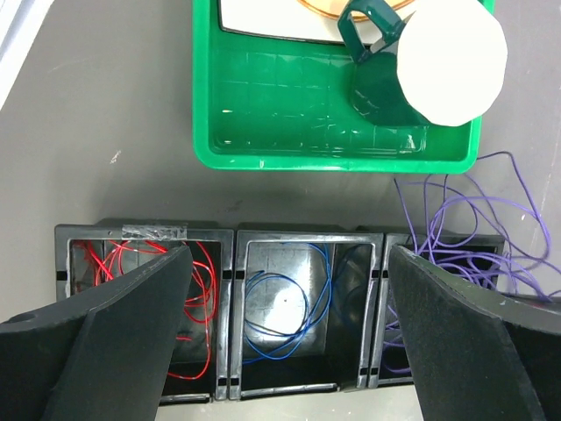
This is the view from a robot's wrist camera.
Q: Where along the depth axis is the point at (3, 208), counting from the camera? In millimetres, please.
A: About 287 millimetres
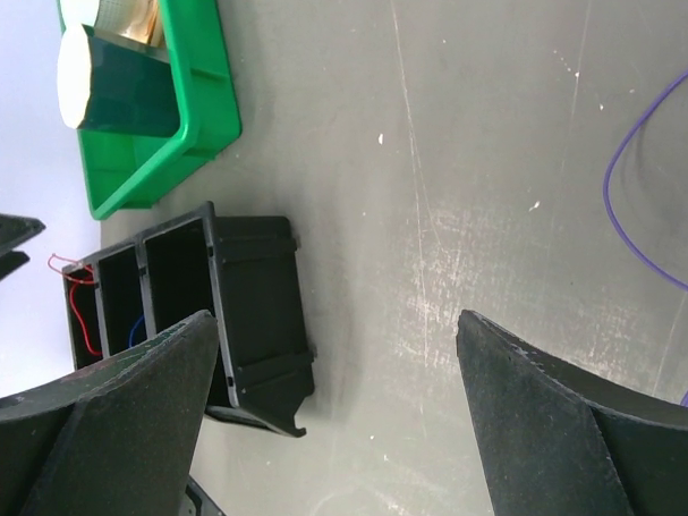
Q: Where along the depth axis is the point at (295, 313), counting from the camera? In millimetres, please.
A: About 357 millimetres
